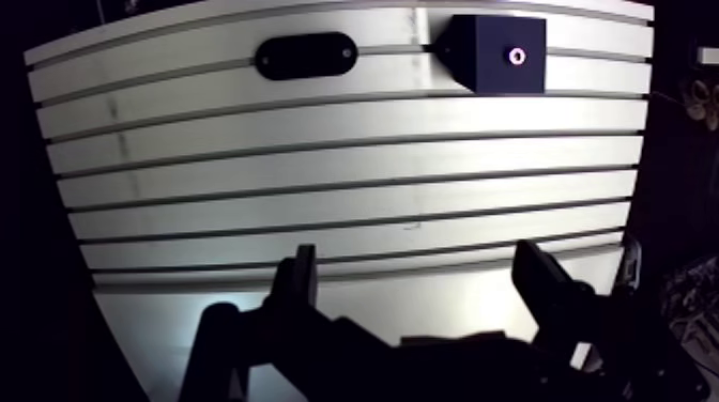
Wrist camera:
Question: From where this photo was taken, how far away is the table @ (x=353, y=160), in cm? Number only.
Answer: 45.6

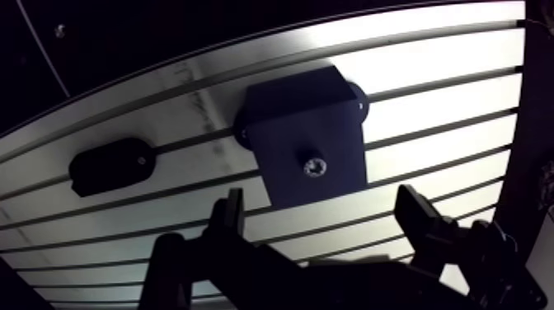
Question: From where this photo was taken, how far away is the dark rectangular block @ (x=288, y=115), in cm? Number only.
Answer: 19.6

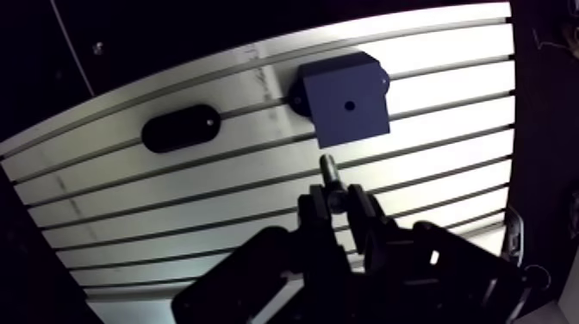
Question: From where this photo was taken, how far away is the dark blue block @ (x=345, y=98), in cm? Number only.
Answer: 30.2

